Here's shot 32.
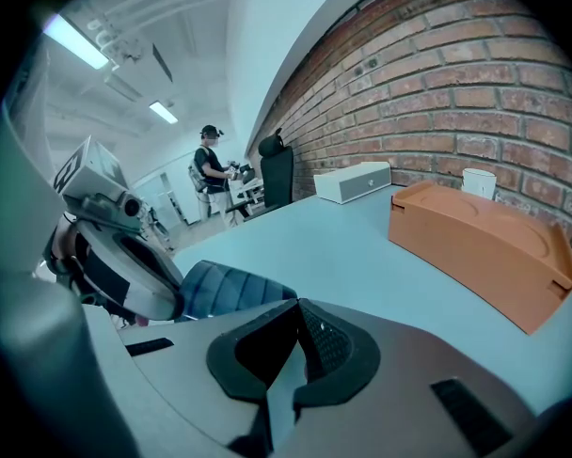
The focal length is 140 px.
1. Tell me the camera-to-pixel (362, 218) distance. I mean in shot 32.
285mm
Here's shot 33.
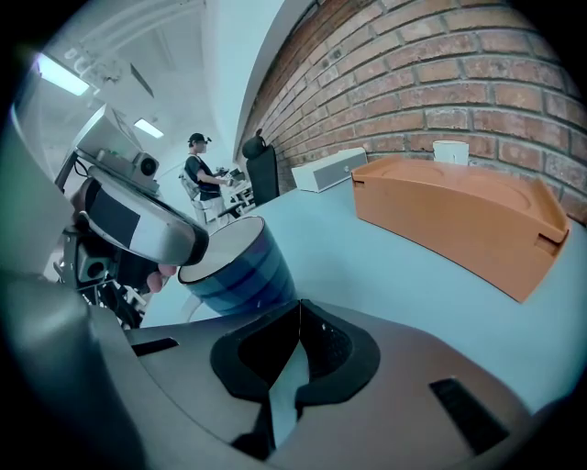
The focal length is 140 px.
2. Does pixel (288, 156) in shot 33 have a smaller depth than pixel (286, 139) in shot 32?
yep
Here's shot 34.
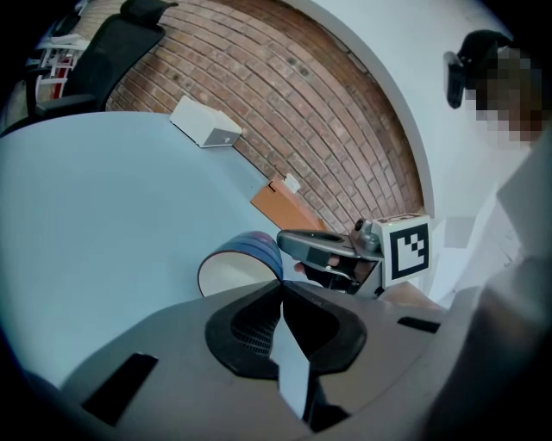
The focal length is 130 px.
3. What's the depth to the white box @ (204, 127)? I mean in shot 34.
265mm
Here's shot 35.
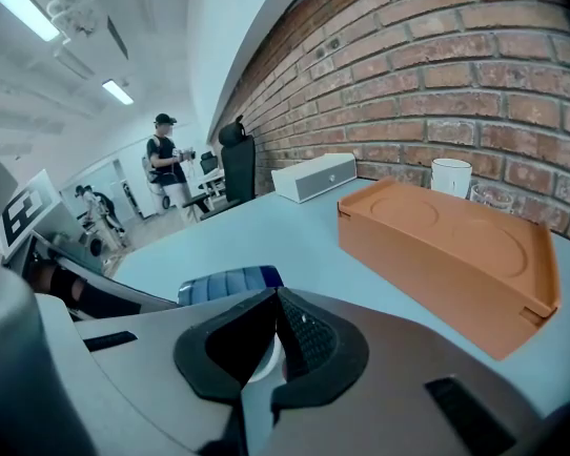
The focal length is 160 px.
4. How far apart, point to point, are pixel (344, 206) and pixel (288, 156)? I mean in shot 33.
844mm
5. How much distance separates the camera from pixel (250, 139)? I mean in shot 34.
485mm
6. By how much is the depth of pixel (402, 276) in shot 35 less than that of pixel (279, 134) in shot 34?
328mm
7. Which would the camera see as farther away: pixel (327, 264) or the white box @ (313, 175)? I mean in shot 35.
the white box @ (313, 175)
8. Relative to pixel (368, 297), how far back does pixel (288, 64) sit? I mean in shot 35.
291mm
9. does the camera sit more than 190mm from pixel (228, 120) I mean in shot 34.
yep
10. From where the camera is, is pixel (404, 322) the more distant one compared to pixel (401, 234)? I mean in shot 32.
nope
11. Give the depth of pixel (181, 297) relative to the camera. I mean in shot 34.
96mm
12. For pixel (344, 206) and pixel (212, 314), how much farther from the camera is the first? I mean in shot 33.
119mm
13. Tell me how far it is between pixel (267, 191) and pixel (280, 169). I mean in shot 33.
318mm
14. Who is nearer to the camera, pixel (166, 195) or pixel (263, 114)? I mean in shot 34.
pixel (166, 195)
